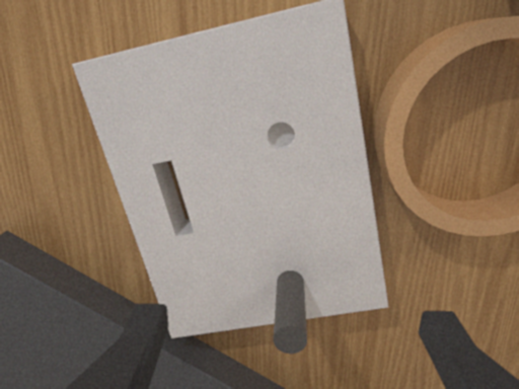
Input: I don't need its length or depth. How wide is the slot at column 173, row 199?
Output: 0.9cm
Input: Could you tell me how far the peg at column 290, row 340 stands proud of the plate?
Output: 4.3cm
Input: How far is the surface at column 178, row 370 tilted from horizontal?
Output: 0 deg
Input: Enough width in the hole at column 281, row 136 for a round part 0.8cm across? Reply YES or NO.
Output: YES
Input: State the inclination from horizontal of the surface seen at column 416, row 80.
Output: 0 deg
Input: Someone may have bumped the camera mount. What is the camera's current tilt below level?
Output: 69 deg
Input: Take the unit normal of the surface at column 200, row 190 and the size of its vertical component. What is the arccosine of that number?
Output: 0 deg
